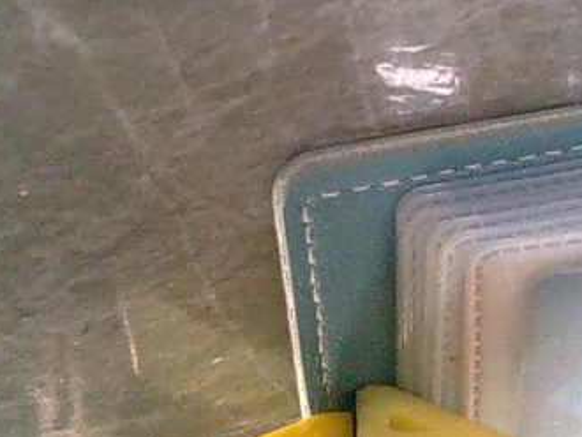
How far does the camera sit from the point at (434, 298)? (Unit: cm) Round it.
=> 7 cm
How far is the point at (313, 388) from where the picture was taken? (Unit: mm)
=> 87 mm
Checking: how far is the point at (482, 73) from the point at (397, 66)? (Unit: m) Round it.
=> 0.01 m
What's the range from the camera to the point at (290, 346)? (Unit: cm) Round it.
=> 9 cm
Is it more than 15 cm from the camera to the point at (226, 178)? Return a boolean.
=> False
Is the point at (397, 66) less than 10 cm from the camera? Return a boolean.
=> True
